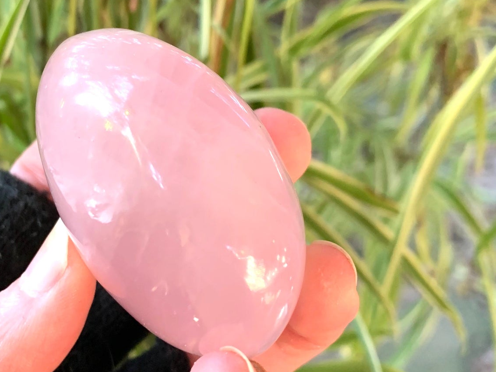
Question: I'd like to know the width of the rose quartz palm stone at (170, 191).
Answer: approximately 41 mm

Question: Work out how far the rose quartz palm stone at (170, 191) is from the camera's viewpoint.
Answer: approximately 133 mm

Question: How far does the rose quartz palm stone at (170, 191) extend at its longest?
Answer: approximately 68 mm

